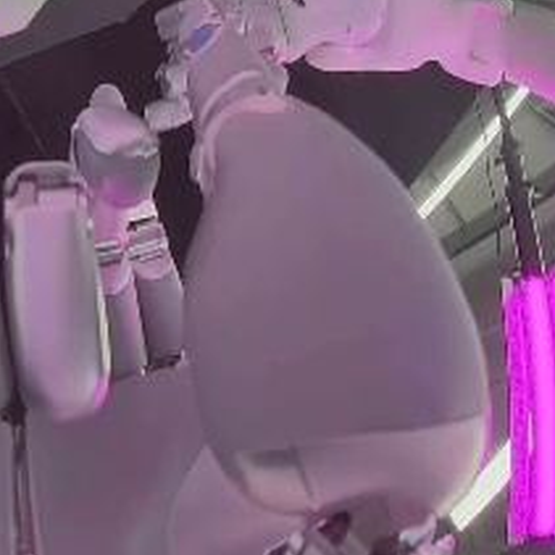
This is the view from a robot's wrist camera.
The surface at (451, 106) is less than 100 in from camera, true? yes
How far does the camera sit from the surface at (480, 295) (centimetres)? 299.2
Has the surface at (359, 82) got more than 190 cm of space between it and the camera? no
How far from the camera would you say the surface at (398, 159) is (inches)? 56.4
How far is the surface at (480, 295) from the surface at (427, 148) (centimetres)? 199.1
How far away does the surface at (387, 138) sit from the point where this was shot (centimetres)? 138.1
